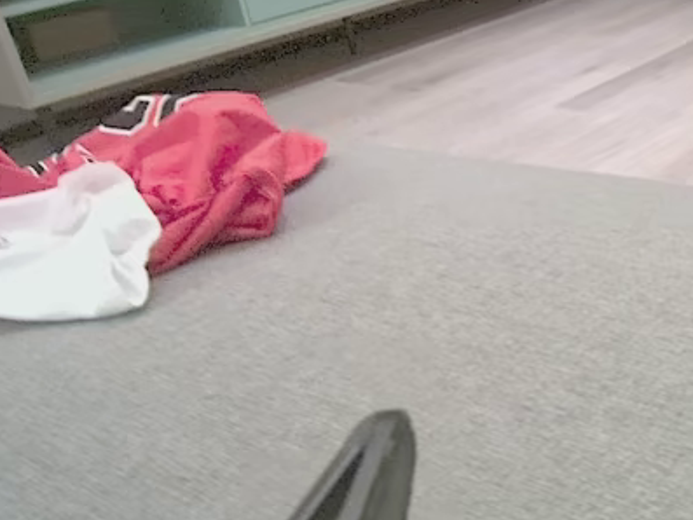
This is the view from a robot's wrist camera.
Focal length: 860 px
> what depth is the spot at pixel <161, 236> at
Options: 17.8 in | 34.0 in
17.8 in
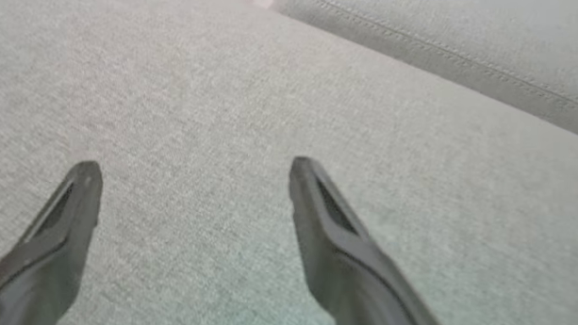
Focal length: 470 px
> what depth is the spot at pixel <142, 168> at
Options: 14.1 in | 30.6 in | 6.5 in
6.5 in
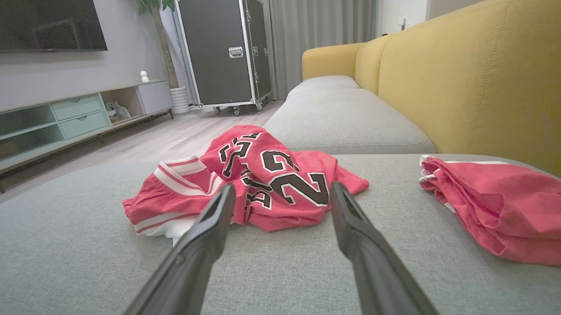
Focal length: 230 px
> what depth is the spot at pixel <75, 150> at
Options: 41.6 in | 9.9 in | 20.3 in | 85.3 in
85.3 in
